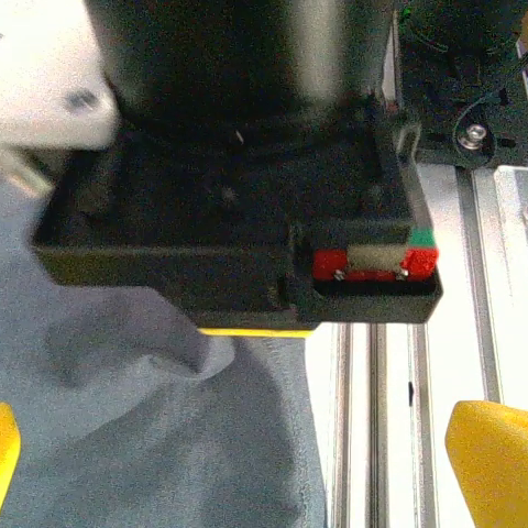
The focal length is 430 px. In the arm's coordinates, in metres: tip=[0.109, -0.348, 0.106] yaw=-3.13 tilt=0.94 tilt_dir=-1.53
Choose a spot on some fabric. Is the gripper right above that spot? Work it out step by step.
Fabric: at (155, 424)
Going straight down, the gripper lands at: (239, 456)
Offset right in the picture ~ -0.034 m
Offset up in the picture ~ 0.012 m
Picture right, in the arm's axes = (cos(yaw), sin(yaw)) = (cos(-3.13), sin(-3.13)) = (-1.000, -0.012)
Picture up, in the arm's axes = (-sin(yaw), cos(yaw)) = (0.012, -1.000)
Move = offset right * picture right + offset up * picture up = -0.034 * (-1.000, -0.012) + 0.012 * (0.012, -1.000) = (0.034, -0.012) m
Goal = tip + move = (0.109, -0.348) + (0.034, -0.012) = (0.143, -0.360) m
Length of the move = sqrt(0.034**2 + (-0.012)**2) = 0.036 m
Lined up (within 0.02 m)? 0.036 >= 0.02, so no
